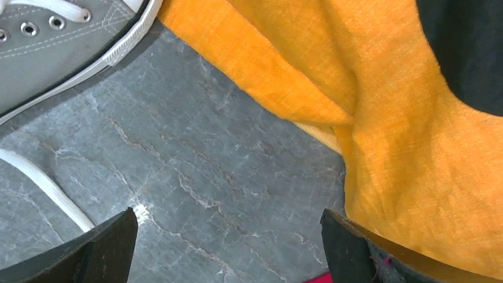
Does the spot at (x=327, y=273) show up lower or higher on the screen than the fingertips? lower
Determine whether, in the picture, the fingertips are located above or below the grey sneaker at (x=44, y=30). below
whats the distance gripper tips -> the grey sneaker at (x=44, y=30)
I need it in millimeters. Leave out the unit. 171
